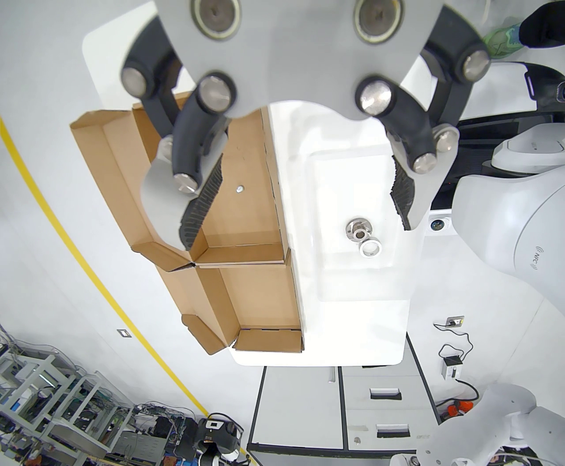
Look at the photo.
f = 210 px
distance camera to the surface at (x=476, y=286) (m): 1.40
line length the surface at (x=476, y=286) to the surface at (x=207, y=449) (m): 3.84
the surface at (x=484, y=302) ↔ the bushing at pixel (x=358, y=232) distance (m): 1.66
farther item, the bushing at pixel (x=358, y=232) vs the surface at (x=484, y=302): surface at (x=484, y=302)
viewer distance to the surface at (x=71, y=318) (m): 2.01
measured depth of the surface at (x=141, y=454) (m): 2.72
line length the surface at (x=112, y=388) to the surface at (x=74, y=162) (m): 3.20
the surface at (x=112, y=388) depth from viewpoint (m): 2.74
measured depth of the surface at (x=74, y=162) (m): 1.19
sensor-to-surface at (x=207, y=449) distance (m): 2.79
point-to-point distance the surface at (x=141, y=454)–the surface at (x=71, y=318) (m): 2.38
